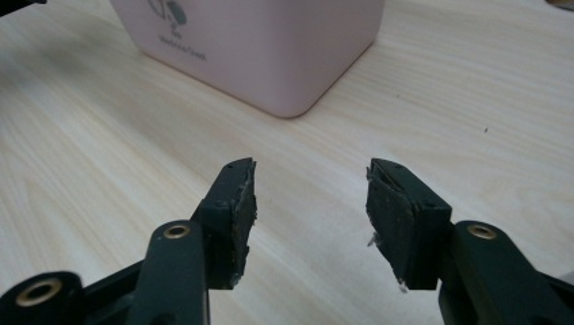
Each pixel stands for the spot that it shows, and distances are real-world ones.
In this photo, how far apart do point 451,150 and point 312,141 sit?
0.09 metres

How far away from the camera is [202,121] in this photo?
22.8 centimetres

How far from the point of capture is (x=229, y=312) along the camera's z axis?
0.14 m

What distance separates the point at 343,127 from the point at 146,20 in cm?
18.1

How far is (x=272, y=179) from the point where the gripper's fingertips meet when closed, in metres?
0.08

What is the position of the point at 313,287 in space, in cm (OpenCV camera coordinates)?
(1.4, 6.4, 14.9)

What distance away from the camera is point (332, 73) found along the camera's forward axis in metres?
0.23

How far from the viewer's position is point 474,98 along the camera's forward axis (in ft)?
0.72

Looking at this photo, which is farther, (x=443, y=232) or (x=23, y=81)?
(x=23, y=81)

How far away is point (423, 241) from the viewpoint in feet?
0.24

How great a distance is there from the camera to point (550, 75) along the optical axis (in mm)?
230

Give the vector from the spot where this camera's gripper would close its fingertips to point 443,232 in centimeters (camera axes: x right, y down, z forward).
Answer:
(2.9, 1.0, -4.1)

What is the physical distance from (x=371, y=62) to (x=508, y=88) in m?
0.11

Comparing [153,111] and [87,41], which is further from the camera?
[87,41]

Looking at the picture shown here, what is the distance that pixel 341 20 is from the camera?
0.21 m

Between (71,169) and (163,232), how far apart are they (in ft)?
0.62

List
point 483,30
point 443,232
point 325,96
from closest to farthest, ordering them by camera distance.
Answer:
point 443,232 → point 325,96 → point 483,30

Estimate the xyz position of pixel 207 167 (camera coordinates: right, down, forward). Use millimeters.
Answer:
(-54, 4, 201)

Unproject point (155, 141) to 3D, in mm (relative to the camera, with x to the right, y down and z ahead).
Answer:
(-98, -15, 219)

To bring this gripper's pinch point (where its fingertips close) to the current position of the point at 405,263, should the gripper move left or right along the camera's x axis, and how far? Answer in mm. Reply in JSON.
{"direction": "right", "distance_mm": 22}

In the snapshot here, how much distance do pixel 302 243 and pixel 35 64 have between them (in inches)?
12.97

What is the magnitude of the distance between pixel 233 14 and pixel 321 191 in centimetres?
11.7

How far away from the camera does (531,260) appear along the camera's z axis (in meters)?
0.15

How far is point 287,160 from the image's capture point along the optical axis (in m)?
0.20

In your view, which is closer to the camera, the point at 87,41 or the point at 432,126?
the point at 432,126

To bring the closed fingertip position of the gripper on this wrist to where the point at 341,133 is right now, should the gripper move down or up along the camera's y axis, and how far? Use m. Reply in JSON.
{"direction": "up", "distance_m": 0.027}

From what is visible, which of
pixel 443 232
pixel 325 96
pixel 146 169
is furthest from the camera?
pixel 325 96
